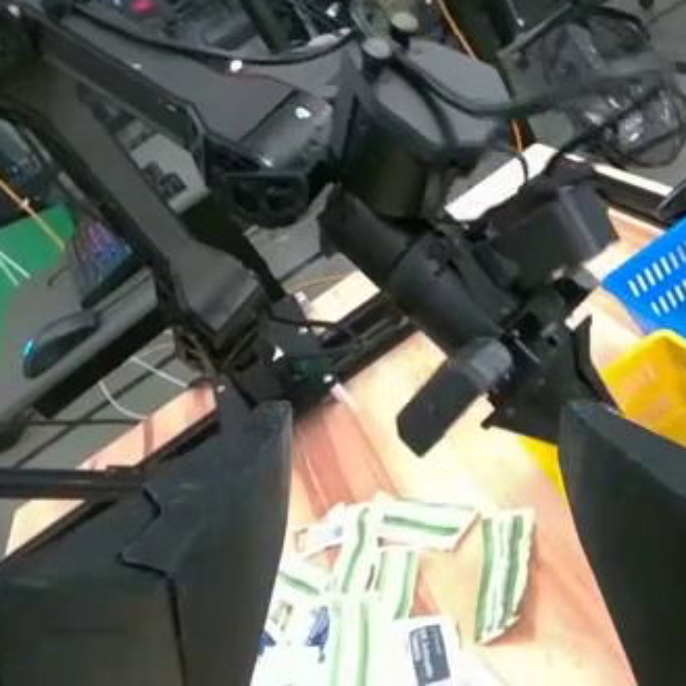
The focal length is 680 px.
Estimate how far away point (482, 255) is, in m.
0.341
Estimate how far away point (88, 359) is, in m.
0.908
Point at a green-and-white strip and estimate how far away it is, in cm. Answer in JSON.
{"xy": [509, 526], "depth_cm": 42.8}
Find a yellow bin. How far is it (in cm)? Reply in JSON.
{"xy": [684, 395], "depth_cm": 41.8}
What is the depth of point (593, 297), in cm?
55.7
